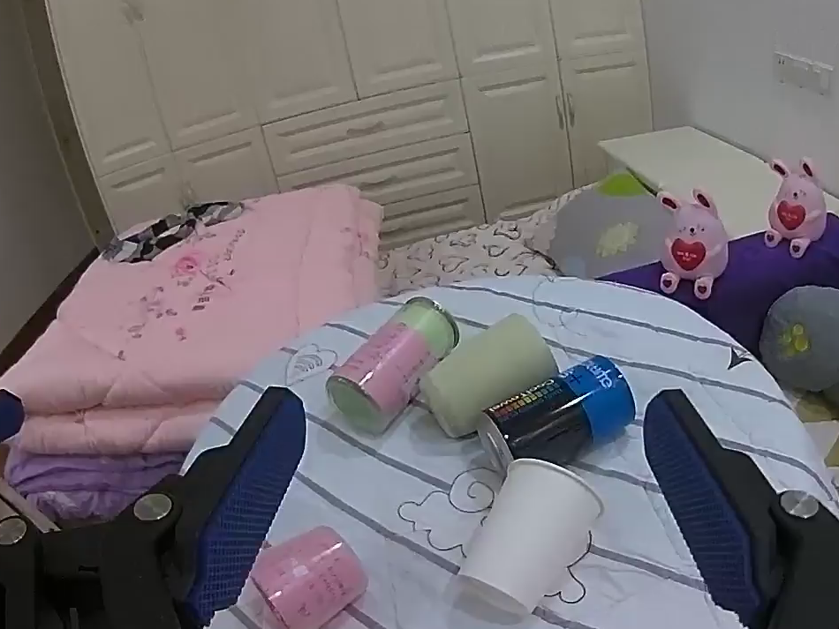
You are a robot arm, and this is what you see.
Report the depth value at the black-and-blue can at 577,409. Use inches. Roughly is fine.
roughly 15 in

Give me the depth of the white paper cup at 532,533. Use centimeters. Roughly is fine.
roughly 30 cm

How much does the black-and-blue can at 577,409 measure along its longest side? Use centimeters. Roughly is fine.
roughly 12 cm

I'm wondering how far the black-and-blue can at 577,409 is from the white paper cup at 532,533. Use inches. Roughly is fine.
roughly 4 in

